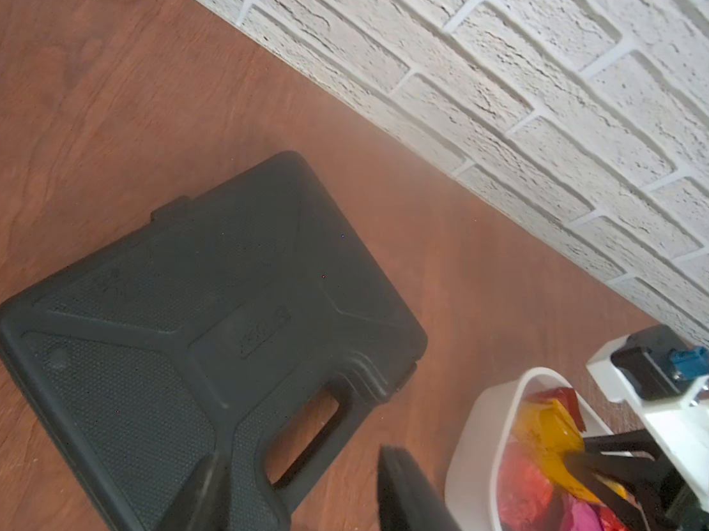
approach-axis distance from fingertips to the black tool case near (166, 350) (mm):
125
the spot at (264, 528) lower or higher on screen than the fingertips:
lower
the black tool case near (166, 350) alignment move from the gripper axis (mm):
80 to the left, 82 down
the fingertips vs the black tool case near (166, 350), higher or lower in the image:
lower
